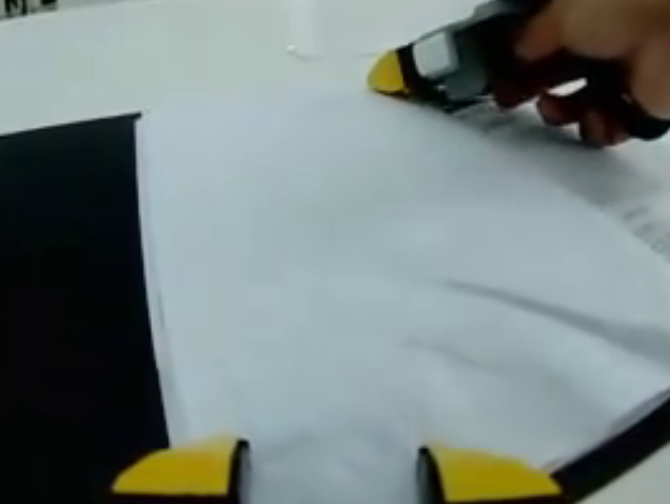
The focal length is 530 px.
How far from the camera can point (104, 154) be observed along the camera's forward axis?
10.90 inches

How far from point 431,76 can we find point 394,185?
10.0 cm

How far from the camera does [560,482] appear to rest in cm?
12.0

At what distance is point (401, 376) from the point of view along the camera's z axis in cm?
14.7

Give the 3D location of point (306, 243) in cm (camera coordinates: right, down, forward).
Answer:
(-1.1, -0.3, 20.3)

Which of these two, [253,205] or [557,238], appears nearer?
[557,238]

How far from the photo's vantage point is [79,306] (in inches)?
6.74

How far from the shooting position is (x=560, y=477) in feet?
0.399

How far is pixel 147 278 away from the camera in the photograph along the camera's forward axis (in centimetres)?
18.5

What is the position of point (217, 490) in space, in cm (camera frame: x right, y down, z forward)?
(-2.2, 4.5, 9.2)

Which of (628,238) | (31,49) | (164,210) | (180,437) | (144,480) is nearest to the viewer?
(144,480)

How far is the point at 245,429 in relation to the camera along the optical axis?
13.2 centimetres

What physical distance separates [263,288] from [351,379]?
0.163 feet

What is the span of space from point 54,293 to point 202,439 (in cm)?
8.9

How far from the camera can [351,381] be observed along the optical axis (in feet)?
0.480

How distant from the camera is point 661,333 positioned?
152 millimetres

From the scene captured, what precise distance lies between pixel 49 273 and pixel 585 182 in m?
0.244

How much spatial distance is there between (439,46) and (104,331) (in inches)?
8.94

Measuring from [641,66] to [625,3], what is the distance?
0.101ft

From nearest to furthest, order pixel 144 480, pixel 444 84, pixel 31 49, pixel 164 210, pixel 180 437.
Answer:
1. pixel 144 480
2. pixel 180 437
3. pixel 164 210
4. pixel 444 84
5. pixel 31 49

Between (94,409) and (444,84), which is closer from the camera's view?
(94,409)

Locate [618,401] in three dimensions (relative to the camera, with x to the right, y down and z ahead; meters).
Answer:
(0.081, 0.045, 0.133)

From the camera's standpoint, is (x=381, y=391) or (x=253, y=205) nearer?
(x=381, y=391)
